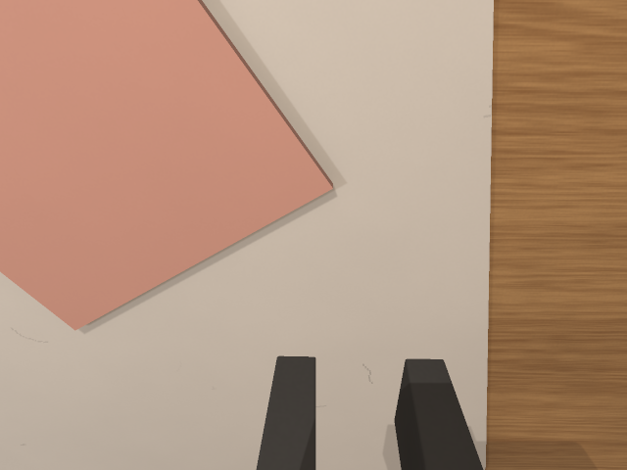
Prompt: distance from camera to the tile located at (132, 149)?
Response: 0.146 meters

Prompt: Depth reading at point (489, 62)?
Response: 0.134 meters

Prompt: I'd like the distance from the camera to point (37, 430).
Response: 0.227 meters

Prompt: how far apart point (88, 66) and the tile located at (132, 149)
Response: 0.024 meters

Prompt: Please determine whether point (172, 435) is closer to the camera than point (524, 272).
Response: no

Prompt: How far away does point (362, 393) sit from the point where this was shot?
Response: 0.211 meters

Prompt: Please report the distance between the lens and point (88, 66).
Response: 0.132 meters

